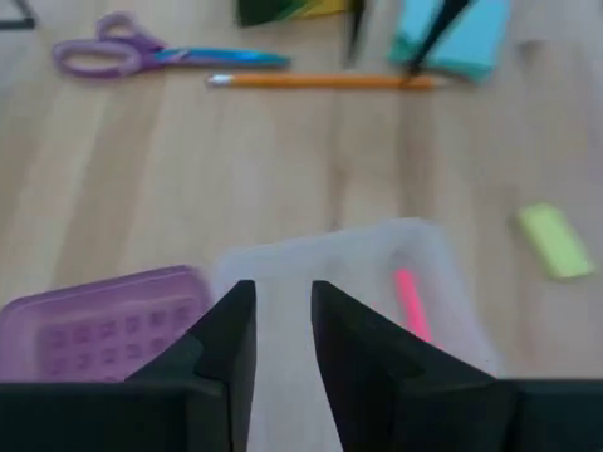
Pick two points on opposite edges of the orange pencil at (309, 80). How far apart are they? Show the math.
Physical size ≈ 18.9 cm
Edge pixels: (207, 79), (446, 82)
Size in the image = √((446 - 207)² + (82 - 79)²) = 239 px
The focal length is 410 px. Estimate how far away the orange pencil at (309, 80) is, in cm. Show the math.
Depth = focal length · physical size / size in the image = 410 · 18.9 / 239 = 32.4 cm
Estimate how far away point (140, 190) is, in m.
0.302
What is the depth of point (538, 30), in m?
0.325
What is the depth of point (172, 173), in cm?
30.5
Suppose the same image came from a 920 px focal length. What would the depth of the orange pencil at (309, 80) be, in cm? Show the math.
Depth = focal length · physical size / size in the image = 920 · 18.9 / 239 = 72.8 cm
